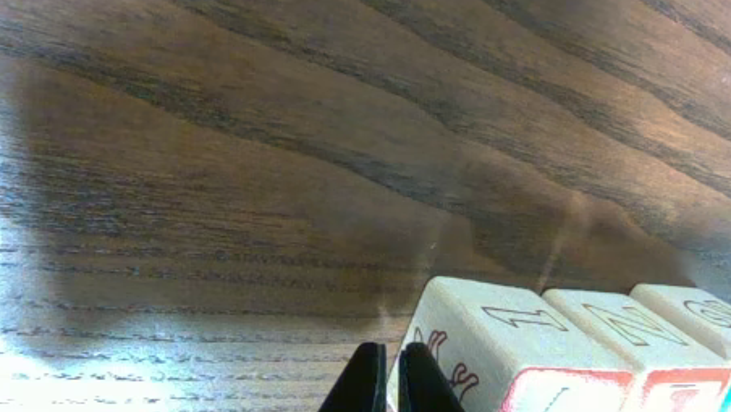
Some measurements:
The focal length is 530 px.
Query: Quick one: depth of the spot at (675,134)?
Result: Around 0.120 meters.
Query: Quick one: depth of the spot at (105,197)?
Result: Around 0.080 meters.
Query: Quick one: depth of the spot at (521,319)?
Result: Around 0.101 meters.
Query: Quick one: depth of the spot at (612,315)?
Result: Around 0.115 meters.
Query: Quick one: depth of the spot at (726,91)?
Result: Around 0.121 meters.
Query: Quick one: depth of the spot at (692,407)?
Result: Around 0.108 meters.
